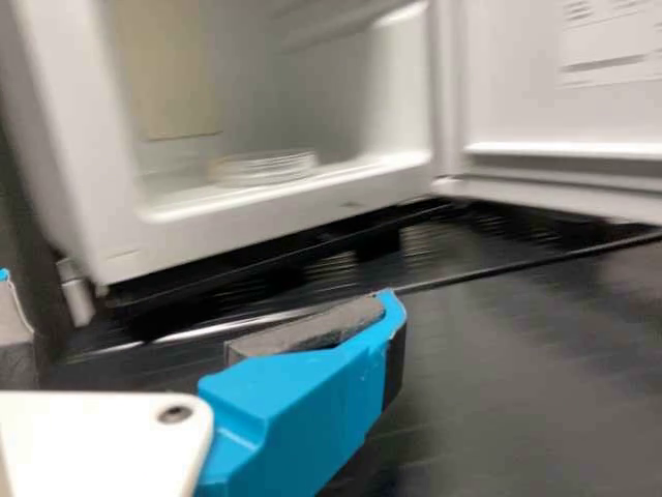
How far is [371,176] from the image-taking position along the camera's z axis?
1.350 feet

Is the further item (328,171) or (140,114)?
(140,114)

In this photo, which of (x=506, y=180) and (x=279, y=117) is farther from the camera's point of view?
(x=279, y=117)

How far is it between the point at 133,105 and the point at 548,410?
0.520m

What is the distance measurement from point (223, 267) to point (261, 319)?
0.176 ft

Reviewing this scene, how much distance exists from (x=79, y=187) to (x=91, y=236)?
29 millimetres

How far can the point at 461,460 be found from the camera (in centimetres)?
16.1

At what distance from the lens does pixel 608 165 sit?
300 mm

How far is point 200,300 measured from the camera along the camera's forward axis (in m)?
0.337

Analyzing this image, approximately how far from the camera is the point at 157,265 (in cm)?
29.9

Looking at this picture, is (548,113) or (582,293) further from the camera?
(548,113)

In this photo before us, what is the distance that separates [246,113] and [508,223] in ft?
1.192

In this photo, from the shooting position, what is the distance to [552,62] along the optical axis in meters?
0.325

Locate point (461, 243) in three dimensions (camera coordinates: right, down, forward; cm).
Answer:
(11.7, 0.0, 40.6)

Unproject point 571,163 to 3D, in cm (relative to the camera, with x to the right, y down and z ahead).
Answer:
(17.0, -5.6, 32.6)

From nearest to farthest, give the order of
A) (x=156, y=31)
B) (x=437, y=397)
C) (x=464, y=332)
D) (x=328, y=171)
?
(x=437, y=397) < (x=464, y=332) < (x=328, y=171) < (x=156, y=31)

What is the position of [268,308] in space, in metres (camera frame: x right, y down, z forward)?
(-0.040, 0.043, 0.316)

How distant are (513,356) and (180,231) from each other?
21.3cm

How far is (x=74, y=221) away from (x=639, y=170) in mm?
341

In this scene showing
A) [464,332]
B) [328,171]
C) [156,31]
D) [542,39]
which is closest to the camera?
[464,332]

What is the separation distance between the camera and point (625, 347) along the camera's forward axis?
215mm

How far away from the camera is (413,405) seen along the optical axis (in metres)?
0.193

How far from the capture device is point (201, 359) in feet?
0.847
